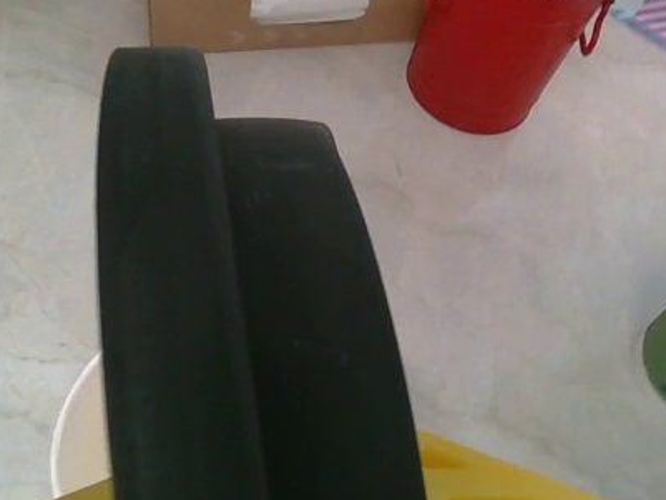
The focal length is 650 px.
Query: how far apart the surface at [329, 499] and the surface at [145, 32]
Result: 44.0 centimetres
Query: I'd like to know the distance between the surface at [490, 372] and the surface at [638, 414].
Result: 8.3 centimetres
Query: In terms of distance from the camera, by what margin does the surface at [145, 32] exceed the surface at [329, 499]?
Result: 38.7 centimetres
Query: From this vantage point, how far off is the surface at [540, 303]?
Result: 38.4 centimetres
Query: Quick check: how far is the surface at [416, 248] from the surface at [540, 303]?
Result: 7.8 centimetres
